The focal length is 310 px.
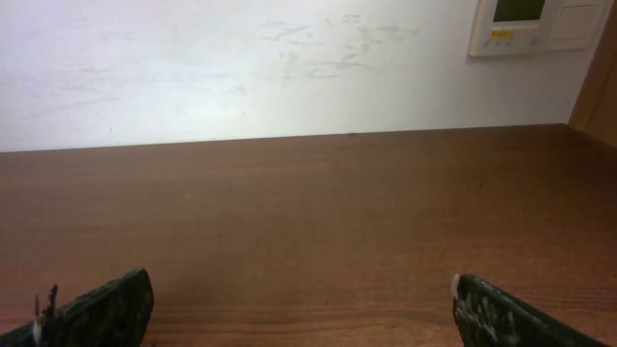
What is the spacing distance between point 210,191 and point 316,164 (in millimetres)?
174

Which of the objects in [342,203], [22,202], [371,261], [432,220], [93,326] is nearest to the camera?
[93,326]

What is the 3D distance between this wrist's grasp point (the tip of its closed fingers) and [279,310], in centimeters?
21.0

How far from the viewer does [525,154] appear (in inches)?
20.78

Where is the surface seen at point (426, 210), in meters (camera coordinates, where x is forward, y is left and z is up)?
(0.404, -0.156, -0.049)

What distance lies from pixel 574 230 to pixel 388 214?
0.210 metres

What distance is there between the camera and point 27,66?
1.780 feet

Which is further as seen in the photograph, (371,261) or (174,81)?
(174,81)

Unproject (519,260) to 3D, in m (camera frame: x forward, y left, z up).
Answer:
(0.323, -0.223, -0.092)

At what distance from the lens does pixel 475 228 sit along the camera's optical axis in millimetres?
369

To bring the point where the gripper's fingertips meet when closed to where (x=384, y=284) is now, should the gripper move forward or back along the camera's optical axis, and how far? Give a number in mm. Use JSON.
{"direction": "forward", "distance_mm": 208}

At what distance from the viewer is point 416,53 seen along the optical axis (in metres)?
0.557

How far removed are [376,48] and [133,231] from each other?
1.566ft

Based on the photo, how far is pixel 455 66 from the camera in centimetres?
57.1

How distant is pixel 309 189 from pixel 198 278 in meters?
0.199

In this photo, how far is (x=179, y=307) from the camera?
0.288 meters

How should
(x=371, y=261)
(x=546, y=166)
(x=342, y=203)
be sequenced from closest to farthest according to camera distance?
(x=371, y=261) < (x=342, y=203) < (x=546, y=166)

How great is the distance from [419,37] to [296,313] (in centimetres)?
49.5

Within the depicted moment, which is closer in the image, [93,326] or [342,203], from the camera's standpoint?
[93,326]

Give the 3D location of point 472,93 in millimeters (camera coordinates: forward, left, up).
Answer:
(597, -321, 152)

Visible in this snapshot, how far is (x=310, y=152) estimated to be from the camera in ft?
1.834

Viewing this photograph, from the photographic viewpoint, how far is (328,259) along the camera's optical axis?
1.099 feet

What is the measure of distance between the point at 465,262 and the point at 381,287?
3.85 inches

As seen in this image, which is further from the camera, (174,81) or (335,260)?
(174,81)

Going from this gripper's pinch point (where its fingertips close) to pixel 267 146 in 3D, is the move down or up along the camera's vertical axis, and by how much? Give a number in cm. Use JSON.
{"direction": "up", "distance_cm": 8.4}

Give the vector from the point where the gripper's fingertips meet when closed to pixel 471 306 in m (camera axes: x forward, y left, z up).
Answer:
(-0.009, -0.046, -0.002)

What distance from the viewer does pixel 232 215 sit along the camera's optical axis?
410mm
